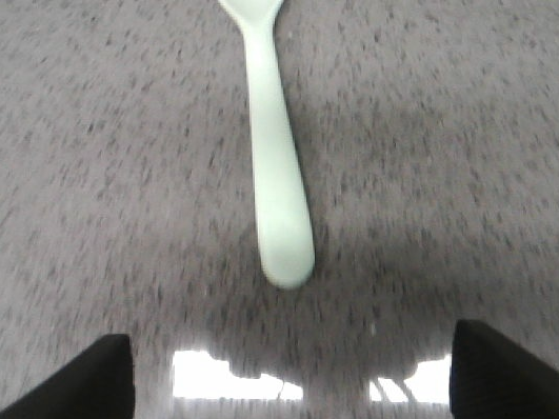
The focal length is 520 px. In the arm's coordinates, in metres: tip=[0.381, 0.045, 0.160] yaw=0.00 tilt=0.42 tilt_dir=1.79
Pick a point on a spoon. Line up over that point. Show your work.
Spoon: pixel (281, 207)
Going straight down, the gripper lands at: (307, 310)
Error right in the picture: about -0.011 m
Error up in the picture: about 0.042 m
Picture right, in the arm's axes = (cos(yaw), sin(yaw)) = (cos(0.00), sin(0.00)) = (1.000, 0.000)
Picture up, in the arm's axes = (-sin(yaw), cos(yaw)) = (0.000, 1.000)
Move = error right * picture right + error up * picture up = -0.011 * (1.000, 0.000) + 0.042 * (0.000, 1.000) = (-0.011, 0.042) m
Goal = tip + move = (0.381, 0.045) + (-0.011, 0.042) = (0.370, 0.087) m
Length of the move = sqrt((-0.011)^2 + 0.042^2) = 0.043 m
Lined up before moving (within 0.02 m)? 0.043 >= 0.02, so no
